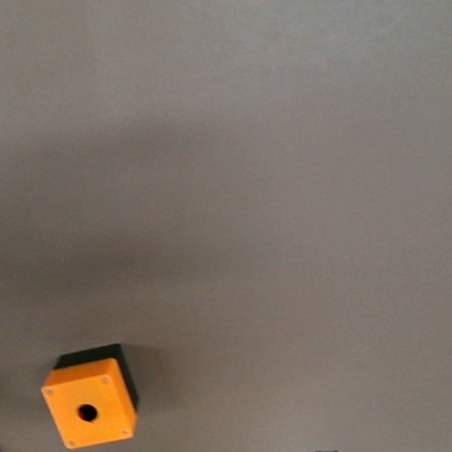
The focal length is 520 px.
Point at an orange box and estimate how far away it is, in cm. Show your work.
Position in the image: (89, 390)
Endpoints: (80, 351), (99, 442)
Apparent span = √((99 − 80)² + (442 − 351)²) = 93 px
Actual span ≈ 9.7 cm
Distance = focal length × actual span / apparent span = 520 × 9.7 / 93 = 54.2 cm
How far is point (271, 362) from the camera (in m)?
0.560
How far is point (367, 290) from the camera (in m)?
0.526
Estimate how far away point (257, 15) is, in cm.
43.6
